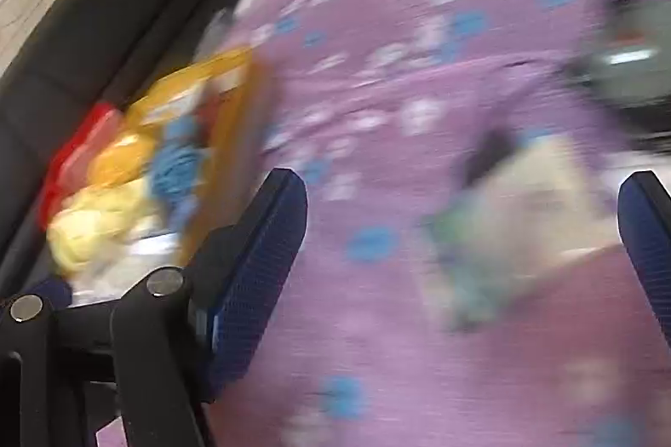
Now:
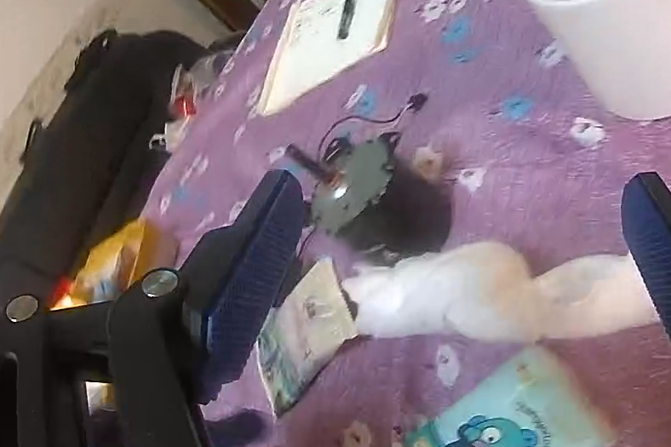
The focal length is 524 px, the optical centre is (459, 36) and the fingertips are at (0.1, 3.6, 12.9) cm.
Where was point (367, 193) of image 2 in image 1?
out of view
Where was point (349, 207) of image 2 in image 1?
[661, 74]
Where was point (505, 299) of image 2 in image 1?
out of view
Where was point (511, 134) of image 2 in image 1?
out of view
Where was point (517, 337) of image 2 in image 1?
out of view
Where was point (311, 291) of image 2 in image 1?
[533, 179]
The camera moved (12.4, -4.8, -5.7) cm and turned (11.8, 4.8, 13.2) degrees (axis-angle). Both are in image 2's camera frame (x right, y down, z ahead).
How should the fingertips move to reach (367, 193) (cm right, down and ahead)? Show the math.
Same point in image 1: out of view, so can't triangulate
Depth: about 25.0 cm
Right of the camera: about -4.6 cm
Down from the camera: about 7.8 cm
From the fingertips = (right, down, depth) - fingertips = (-4.6, 7.8, 25.0) - (0.1, 3.6, 12.9) = (-4.7, 4.2, 12.1) cm
Would the fingertips close on that exact spot? no
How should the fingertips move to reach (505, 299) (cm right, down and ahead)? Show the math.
Same point in image 1: out of view, so can't triangulate
Depth: about 18.7 cm
Right of the camera: about 1.8 cm
Down from the camera: about 10.3 cm
From the fingertips = (right, down, depth) - fingertips = (1.8, 10.3, 18.7) - (0.1, 3.6, 12.9) = (1.7, 6.7, 5.8) cm
Would the fingertips close on that exact spot? no
